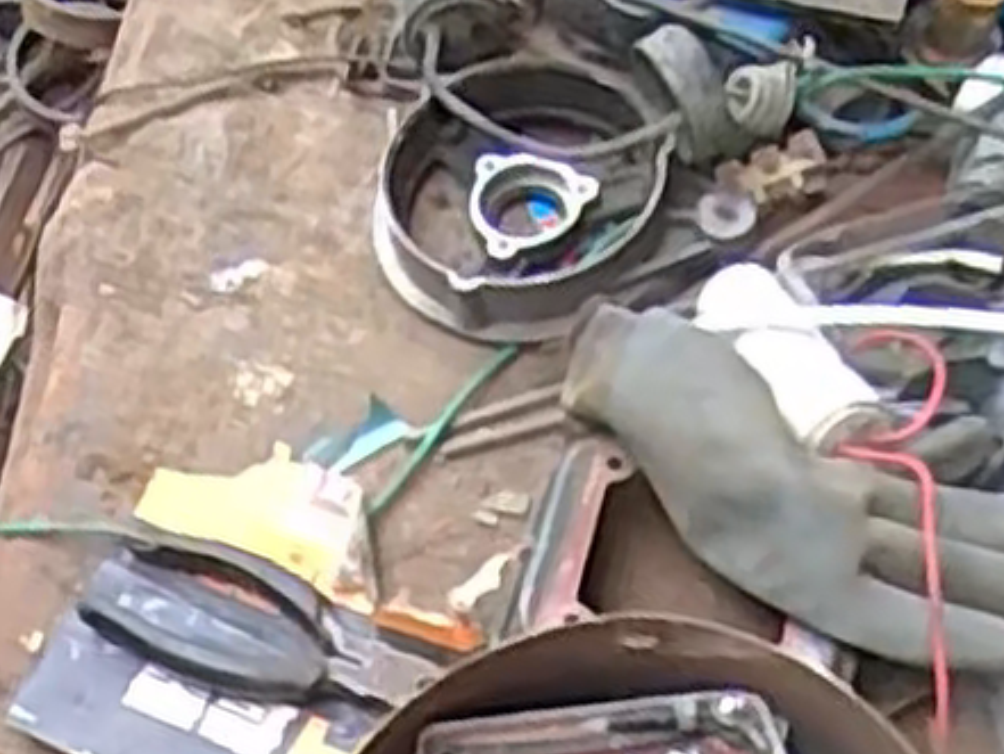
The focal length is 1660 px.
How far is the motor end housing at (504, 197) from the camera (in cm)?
71.2
